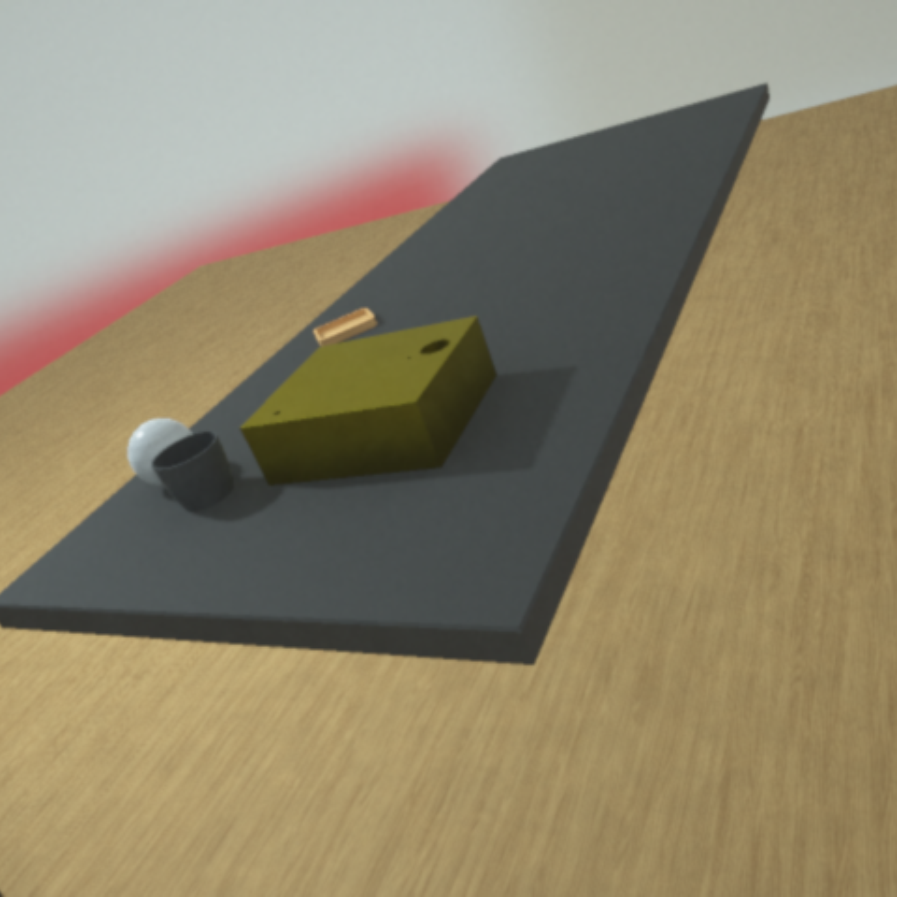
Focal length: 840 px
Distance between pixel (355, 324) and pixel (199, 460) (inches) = 15.7
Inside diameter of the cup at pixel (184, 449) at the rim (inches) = 2.4
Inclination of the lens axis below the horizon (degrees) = 26
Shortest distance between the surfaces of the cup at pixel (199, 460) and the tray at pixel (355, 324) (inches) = 11.6
